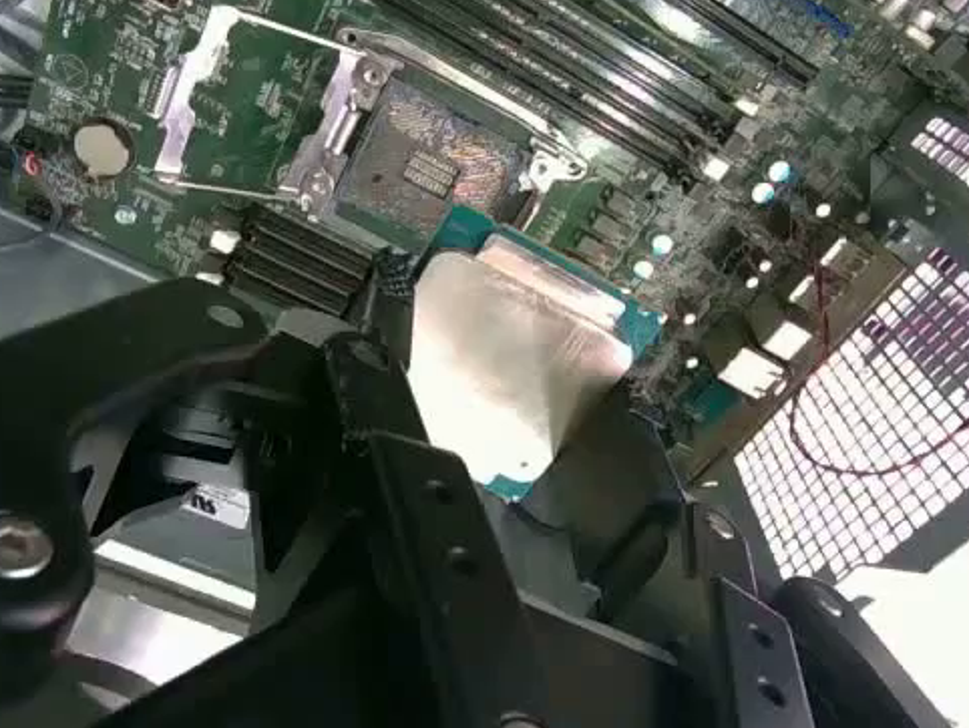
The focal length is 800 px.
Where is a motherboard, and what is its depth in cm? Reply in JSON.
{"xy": [272, 105], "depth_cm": 29.1}
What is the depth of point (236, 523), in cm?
25.6
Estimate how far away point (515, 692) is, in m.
0.07
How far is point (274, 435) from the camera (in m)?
0.11
